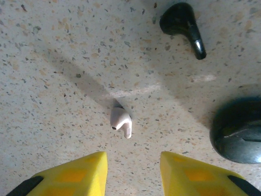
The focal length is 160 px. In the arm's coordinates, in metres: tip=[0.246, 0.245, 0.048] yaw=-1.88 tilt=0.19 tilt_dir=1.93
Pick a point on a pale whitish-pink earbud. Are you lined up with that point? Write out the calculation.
Pale whitish-pink earbud: at (121, 121)
Going straight down, the gripper lands at: (140, 117)
Offset right in the image ≈ -0.013 m
Offset up in the image ≈ 0.001 m
Image right, in the arm's axes = (cos(yaw), sin(yaw)) = (cos(-1.88), sin(-1.88)) = (-0.304, -0.953)
Image up, in the arm's axes = (-sin(yaw), cos(yaw)) = (0.953, -0.304)
Move = offset right · image right + offset up · image up = -0.013 · (-0.304, -0.953) + 0.001 · (0.953, -0.304) = (0.005, 0.012) m
Goal = tip + move = (0.246, 0.245) + (0.005, 0.012) = (0.251, 0.257) m
Distance to move = √(0.005² + 0.012²) = 0.013 m
Lined up (within 0.02 m)? 0.013 < 0.02, so yes
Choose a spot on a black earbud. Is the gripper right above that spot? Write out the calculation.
Black earbud: at (183, 25)
Going straight down, the gripper lands at: (140, 117)
Offset right in the image ≈ 0.020 m
Offset up in the image ≈ 0.067 m
Image right, in the arm's axes = (cos(yaw), sin(yaw)) = (cos(-1.88), sin(-1.88)) = (-0.304, -0.953)
Image up, in the arm's axes = (-sin(yaw), cos(yaw)) = (0.953, -0.304)
Move = offset right · image right + offset up · image up = 0.020 · (-0.304, -0.953) + 0.067 · (0.953, -0.304) = (0.058, -0.039) m
Goal = tip + move = (0.246, 0.245) + (0.058, -0.039) = (0.304, 0.206) m
Distance to move = √(0.058² + (-0.039)²) = 0.070 m
Lined up (within 0.02 m)? 0.070 ≥ 0.02, so no
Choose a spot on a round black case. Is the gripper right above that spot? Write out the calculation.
Round black case: at (238, 130)
Going straight down, the gripper lands at: (140, 117)
Offset right in the image ≈ 0.061 m
Offset up in the image ≈ 0.011 m (as if seen from straight overhead; perspective puts the point's pixel below the landing spot)
Image right, in the arm's axes = (cos(yaw), sin(yaw)) = (cos(-1.88), sin(-1.88)) = (-0.304, -0.953)
Image up, in the arm's axes = (-sin(yaw), cos(yaw)) = (0.953, -0.304)
Move = offset right · image right + offset up · image up = 0.061 · (-0.304, -0.953) + 0.011 · (0.953, -0.304) = (-0.008, -0.061) m
Goal = tip + move = (0.246, 0.245) + (-0.008, -0.061) = (0.238, 0.184) m
Distance to move = √((-0.008)² + (-0.061)²) = 0.062 m
Lined up (within 0.02 m)? 0.062 ≥ 0.02, so no
